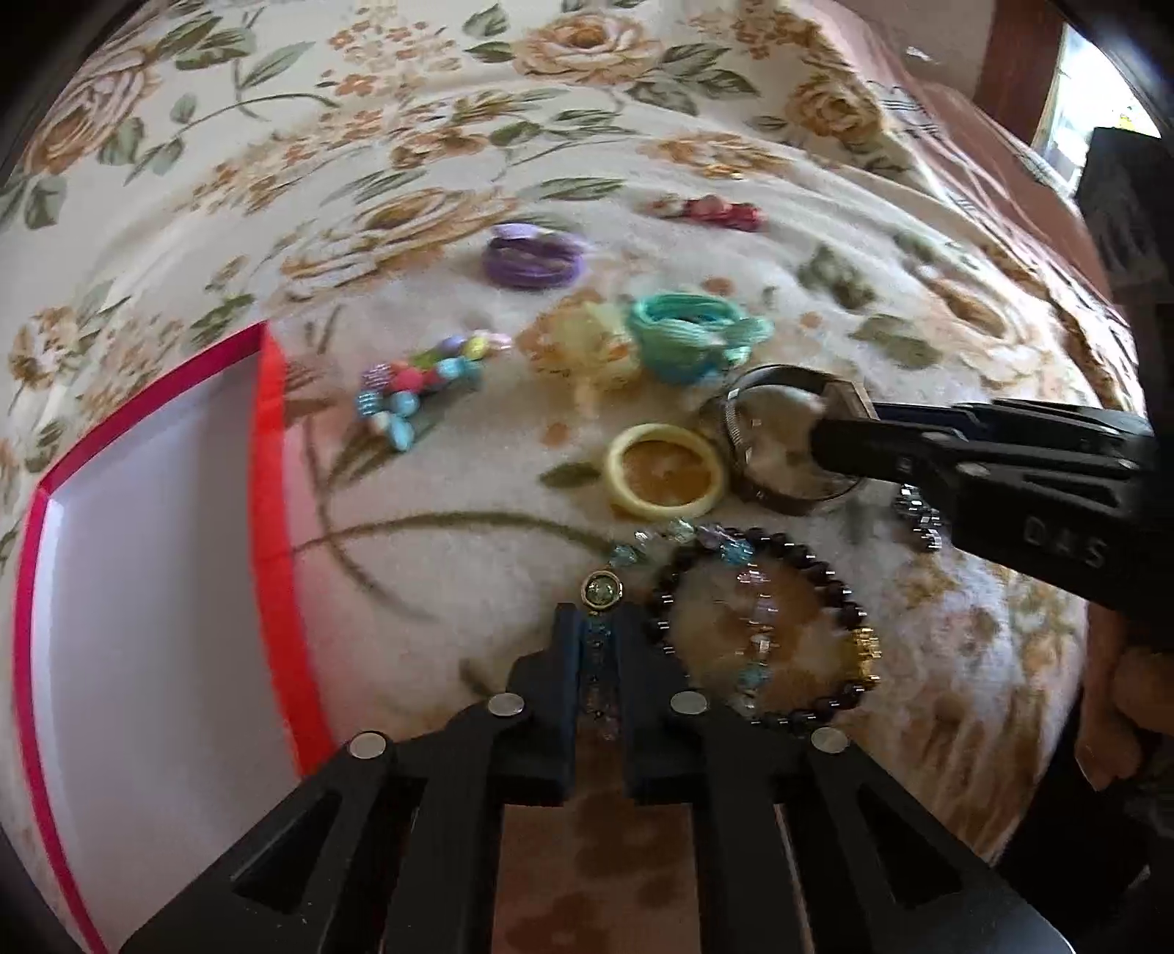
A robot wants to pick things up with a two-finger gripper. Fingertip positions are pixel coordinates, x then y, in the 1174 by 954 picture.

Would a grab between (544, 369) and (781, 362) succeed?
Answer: Yes

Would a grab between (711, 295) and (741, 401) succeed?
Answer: Yes

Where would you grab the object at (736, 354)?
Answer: [[630, 295], [687, 393]]

